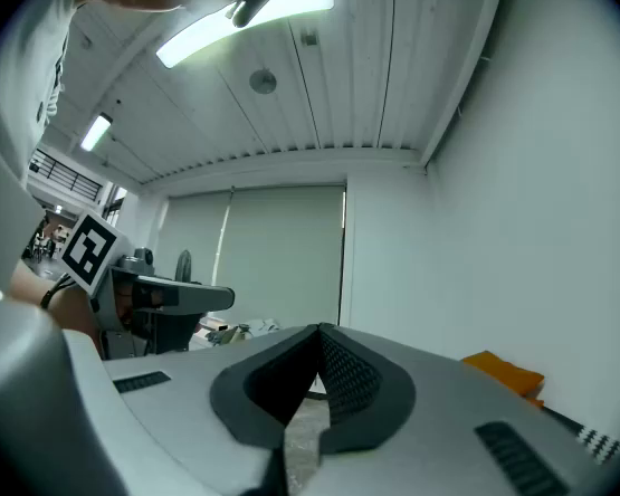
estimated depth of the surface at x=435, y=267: 1.5m
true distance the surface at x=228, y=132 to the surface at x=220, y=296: 2.5m
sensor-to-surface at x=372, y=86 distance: 1.1m
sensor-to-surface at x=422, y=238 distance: 1.6m
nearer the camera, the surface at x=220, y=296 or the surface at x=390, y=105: the surface at x=220, y=296
